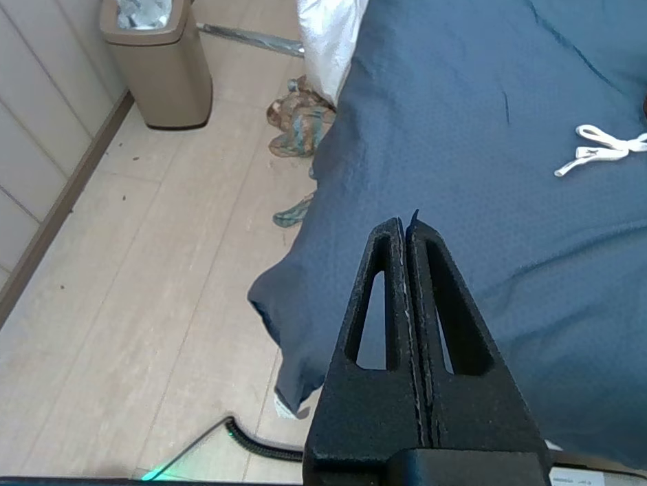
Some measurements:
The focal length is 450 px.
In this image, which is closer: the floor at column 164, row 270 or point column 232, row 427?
point column 232, row 427

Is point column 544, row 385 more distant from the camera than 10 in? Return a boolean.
true

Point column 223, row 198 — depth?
roughly 45 in

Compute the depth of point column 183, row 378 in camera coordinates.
roughly 38 in

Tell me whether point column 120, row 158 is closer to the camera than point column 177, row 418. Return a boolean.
false

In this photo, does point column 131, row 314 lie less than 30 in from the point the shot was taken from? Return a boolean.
false

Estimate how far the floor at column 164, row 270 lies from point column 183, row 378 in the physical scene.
roughly 10 in

